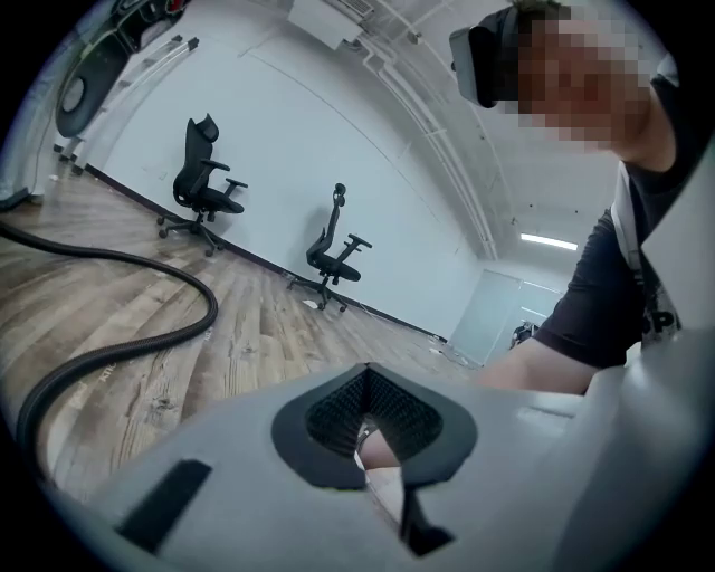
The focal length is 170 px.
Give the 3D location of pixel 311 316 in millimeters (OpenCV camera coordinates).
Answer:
(-385, 252, 1199)

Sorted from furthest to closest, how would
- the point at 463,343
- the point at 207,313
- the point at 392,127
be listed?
the point at 463,343
the point at 392,127
the point at 207,313

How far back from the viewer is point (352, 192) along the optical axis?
2076 millimetres

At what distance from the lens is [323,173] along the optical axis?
1813 millimetres

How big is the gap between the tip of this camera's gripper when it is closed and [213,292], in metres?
0.980

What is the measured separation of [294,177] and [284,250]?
865mm

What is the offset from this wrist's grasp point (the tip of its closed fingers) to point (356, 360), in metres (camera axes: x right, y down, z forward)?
(-0.045, 0.392, 0.803)

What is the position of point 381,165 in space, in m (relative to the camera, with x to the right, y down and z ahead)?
(0.262, -1.702, 2.163)

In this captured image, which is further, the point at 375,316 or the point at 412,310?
the point at 412,310

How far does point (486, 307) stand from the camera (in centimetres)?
390.2

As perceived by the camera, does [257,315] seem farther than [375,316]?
No

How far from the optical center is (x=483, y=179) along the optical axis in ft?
9.106

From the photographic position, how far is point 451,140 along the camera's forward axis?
2300 millimetres

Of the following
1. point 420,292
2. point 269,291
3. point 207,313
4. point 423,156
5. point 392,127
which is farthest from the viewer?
point 420,292

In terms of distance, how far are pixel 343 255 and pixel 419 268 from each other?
197.5 cm

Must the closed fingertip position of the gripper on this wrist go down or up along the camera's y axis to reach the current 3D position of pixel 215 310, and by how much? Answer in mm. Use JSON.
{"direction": "down", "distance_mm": 59}

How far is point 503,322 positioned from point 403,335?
10.179ft

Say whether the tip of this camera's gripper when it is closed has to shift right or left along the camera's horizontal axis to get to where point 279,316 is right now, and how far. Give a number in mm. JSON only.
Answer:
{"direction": "left", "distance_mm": 496}

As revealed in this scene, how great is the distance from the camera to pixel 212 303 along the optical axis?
1.900 ft

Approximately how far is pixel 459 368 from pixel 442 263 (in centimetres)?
229.0

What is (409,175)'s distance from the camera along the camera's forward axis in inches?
96.81

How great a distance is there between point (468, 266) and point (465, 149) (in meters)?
2.971

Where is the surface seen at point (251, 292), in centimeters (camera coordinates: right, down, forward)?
(-74.1, 6.4, 100.2)

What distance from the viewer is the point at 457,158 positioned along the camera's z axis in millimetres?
2088

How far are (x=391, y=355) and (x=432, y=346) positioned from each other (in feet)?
5.705

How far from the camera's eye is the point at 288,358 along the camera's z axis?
2.025ft

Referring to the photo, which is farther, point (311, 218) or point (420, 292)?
point (420, 292)
